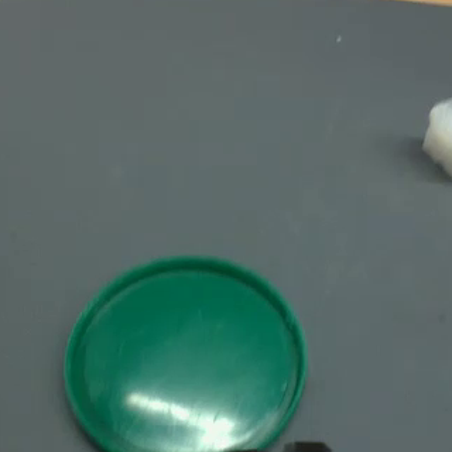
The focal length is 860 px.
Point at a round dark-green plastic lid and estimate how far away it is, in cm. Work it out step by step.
Position in the image: (185, 356)
Opposite edges: (77, 421), (290, 309)
Span in pixels = √((290 − 77)² + (421 − 309)²) = 241 px
True span ≈ 8.8 cm
Distance = focal length × true span / span in pixels = 860 × 8.8 / 241 = 31.4 cm
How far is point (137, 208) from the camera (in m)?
0.362
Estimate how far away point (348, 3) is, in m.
0.438
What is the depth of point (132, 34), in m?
0.426
